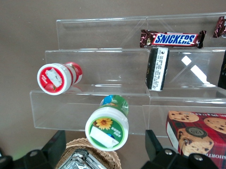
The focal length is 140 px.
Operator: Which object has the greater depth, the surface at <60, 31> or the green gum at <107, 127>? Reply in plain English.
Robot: I'd go with the surface at <60, 31>.
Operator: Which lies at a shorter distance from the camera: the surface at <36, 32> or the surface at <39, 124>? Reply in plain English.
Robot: Should be the surface at <39, 124>.
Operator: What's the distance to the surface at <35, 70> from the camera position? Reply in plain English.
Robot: It's about 0.415 meters away.
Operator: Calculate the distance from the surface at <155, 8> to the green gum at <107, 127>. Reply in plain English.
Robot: About 0.322 meters, straight-line.
